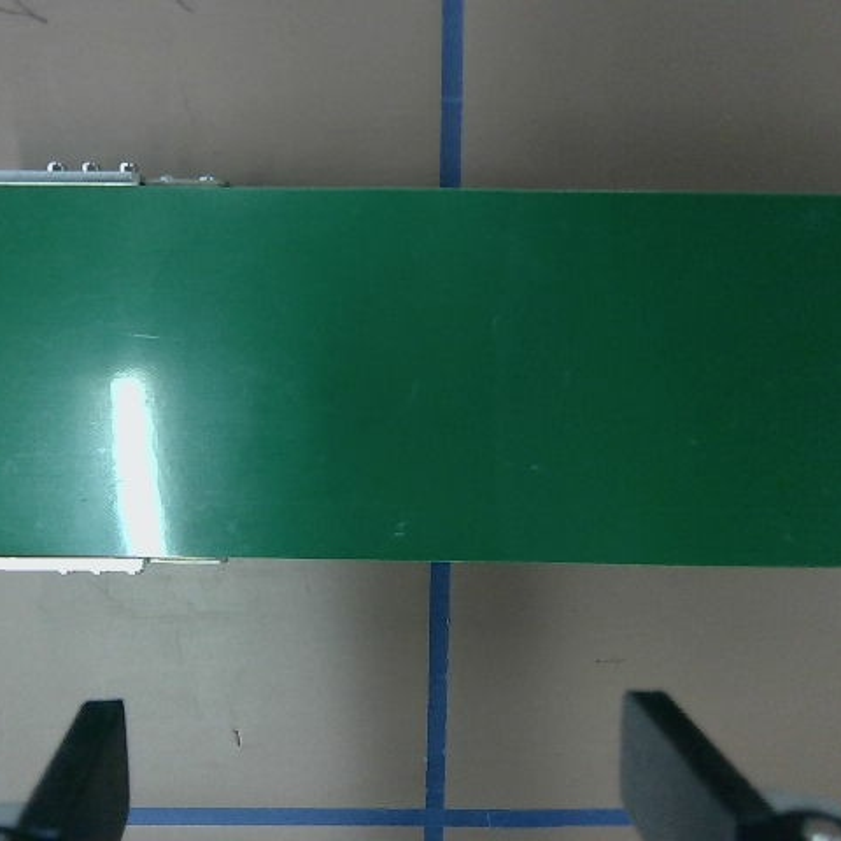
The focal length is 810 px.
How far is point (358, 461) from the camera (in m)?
0.33
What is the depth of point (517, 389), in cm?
32.6
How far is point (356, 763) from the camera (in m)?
0.42
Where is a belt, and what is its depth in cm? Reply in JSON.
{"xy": [405, 377], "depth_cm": 32.6}
